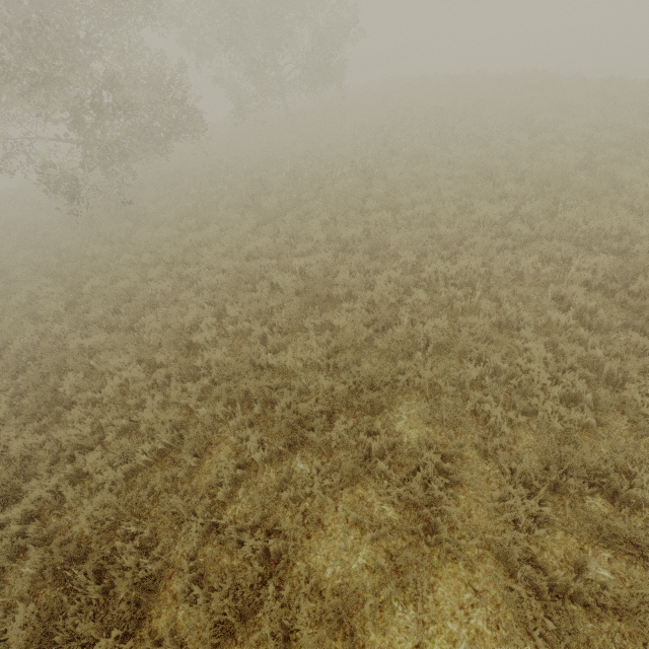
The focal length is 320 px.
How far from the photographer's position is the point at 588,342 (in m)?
5.13

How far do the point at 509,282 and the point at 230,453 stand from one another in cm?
613

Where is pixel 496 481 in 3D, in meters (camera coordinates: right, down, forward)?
(2.16, 1.97, 4.08)

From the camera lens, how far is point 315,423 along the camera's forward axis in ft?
16.1

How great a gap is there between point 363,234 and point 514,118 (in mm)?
9864

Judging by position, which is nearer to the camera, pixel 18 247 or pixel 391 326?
pixel 391 326

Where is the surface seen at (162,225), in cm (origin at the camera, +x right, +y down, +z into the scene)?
(-648, -396, 1300)

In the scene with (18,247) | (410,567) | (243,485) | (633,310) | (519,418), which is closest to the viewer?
(410,567)

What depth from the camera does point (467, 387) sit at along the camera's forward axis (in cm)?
482

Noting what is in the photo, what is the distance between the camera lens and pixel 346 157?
14.1 m

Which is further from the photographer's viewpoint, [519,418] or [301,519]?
[519,418]

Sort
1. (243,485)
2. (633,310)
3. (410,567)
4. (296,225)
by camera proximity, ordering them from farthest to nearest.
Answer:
(296,225)
(633,310)
(243,485)
(410,567)

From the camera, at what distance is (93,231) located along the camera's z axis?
13.4 meters

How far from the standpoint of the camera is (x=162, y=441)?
5219 millimetres

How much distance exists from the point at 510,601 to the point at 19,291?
14.0 metres

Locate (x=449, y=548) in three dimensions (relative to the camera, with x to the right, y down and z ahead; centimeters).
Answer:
(139, 248, 361)

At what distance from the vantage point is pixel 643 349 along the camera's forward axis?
16.3 ft

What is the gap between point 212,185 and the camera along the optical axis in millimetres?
14734

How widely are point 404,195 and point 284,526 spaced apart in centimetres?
983

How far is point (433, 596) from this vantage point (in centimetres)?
341

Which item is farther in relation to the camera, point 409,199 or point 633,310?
point 409,199

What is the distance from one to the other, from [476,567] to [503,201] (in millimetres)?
8736

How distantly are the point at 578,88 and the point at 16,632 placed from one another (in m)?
23.4
